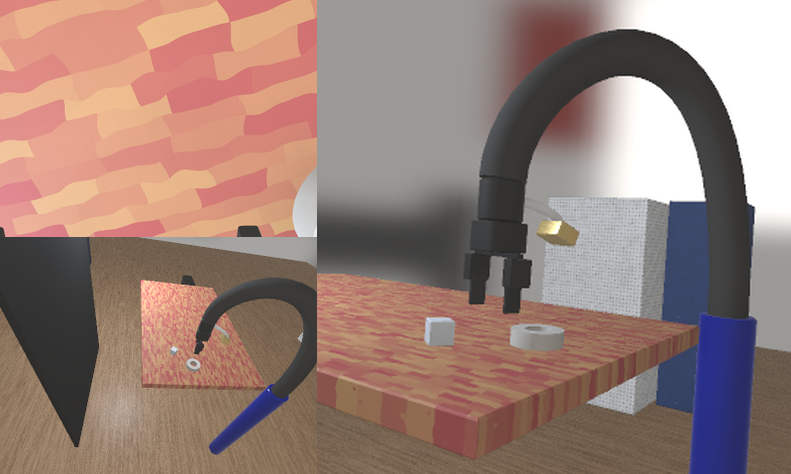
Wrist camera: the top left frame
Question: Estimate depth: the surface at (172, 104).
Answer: 0.131 metres

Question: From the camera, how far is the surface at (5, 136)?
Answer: 0.135 metres

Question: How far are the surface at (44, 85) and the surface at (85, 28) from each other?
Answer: 0.026 metres

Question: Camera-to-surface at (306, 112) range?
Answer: 0.134 metres

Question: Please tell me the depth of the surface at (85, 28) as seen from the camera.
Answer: 0.120 metres

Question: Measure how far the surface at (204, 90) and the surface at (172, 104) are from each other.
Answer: 0.012 metres

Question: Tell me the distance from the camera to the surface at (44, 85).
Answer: 0.127 metres

